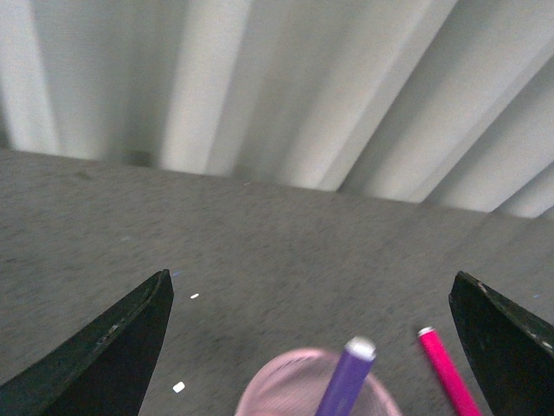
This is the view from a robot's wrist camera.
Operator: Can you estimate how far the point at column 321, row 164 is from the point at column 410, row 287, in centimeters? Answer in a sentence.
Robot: The point at column 321, row 164 lies at a distance from the point at column 410, row 287 of about 18.3 cm.
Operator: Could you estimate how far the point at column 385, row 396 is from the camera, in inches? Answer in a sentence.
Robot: Along the camera's viewing axis, the point at column 385, row 396 is 7.2 in out.
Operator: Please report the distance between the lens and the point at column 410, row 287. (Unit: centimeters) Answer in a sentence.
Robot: Looking through the camera, the point at column 410, row 287 is about 40.5 cm away.
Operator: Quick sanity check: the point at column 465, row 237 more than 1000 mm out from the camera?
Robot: No
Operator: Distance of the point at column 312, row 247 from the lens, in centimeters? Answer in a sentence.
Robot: The point at column 312, row 247 appears at a camera distance of 38.9 cm.
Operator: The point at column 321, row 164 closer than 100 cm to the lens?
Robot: Yes
